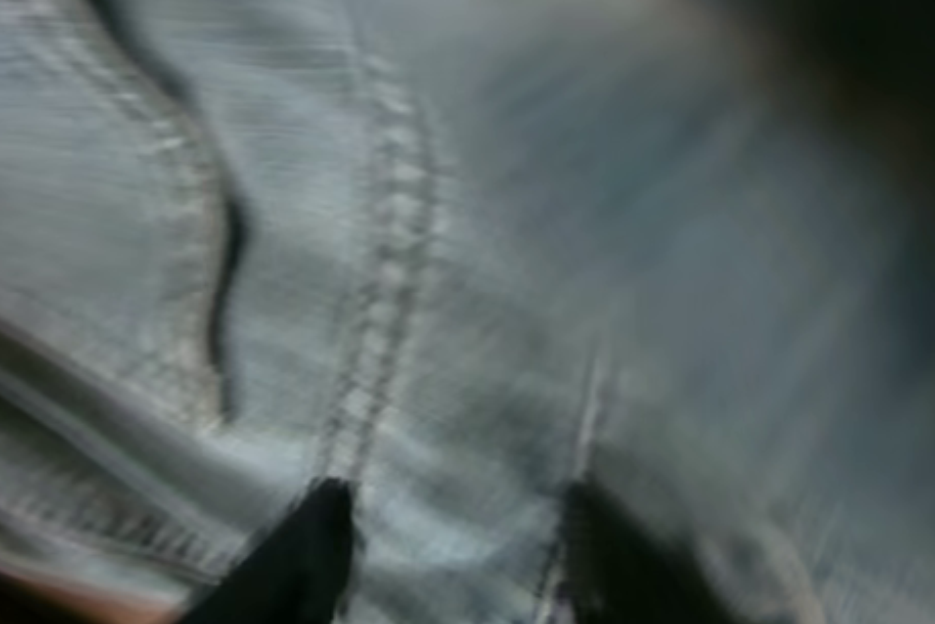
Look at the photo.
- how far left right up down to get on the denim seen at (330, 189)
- Left 0.026 meters, then up 0.030 meters.
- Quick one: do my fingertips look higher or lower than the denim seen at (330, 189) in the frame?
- Lower.
